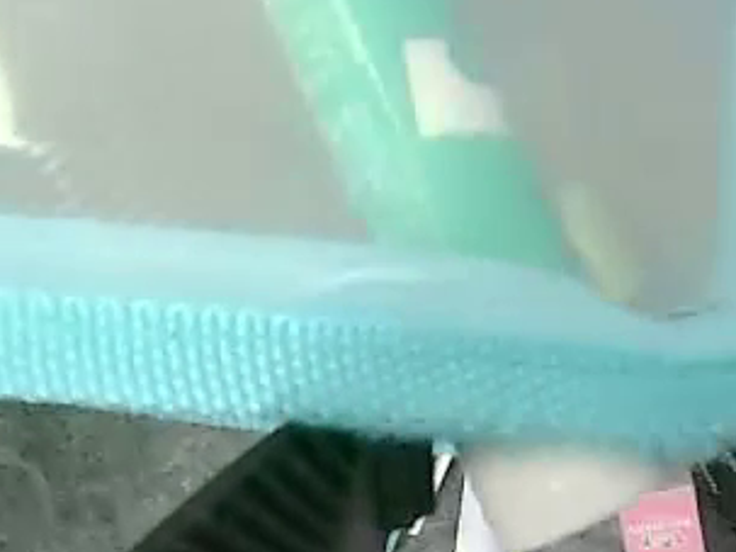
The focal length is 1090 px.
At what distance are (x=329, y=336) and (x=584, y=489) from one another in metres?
0.03

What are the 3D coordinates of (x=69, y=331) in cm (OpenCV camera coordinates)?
(-2.8, 0.5, 11.2)

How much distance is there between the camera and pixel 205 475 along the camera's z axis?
0.25 metres

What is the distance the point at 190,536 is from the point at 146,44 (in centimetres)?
11.8

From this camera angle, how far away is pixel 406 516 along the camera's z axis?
0.393 feet

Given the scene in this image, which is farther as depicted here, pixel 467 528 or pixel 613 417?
pixel 467 528

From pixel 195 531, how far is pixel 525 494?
3.6 centimetres

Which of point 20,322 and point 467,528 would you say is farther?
point 467,528

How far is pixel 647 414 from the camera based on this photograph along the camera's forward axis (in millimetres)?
109

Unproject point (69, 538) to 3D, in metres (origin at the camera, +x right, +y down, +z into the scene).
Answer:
(-0.065, 0.058, 0.263)

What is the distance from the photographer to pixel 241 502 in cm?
10.5

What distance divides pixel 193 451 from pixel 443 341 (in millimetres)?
148

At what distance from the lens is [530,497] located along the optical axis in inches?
4.66

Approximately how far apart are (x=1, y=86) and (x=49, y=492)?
0.316 feet

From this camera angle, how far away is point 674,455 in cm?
11.1

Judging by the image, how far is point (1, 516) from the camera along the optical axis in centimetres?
26.4

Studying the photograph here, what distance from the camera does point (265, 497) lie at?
10.7cm

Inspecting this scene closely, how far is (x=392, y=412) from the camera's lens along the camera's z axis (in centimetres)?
11.3

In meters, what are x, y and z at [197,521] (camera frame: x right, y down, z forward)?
(-0.015, 0.022, 0.103)
